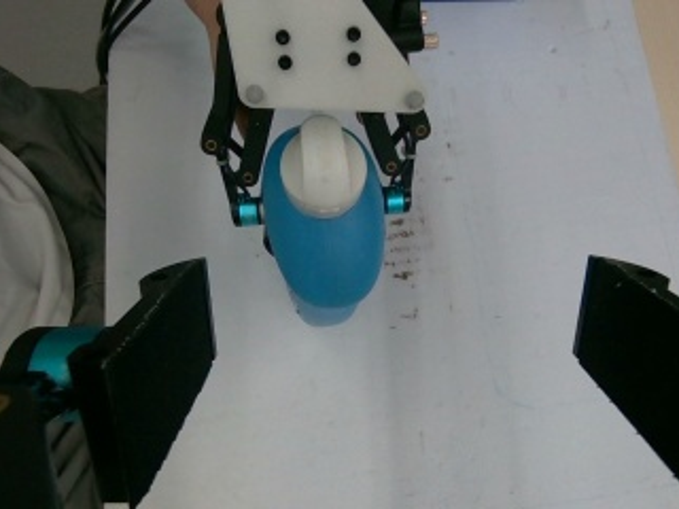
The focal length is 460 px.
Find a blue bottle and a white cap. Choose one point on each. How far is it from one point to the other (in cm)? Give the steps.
Blue bottle: at (321, 196), depth ≈ 18.3 cm
White cap: at (321, 160), depth ≈ 17.7 cm
Gap across the image ≈ 1.3 cm
Depth gap = 18.3 - 17.7 = 0.6 cm
Total distance = √(gap across the image² + depth gap²) = √(1.3² + 0.6²) = 1.4 cm
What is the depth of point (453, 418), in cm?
36.2
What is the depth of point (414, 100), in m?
0.160
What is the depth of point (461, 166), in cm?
40.8
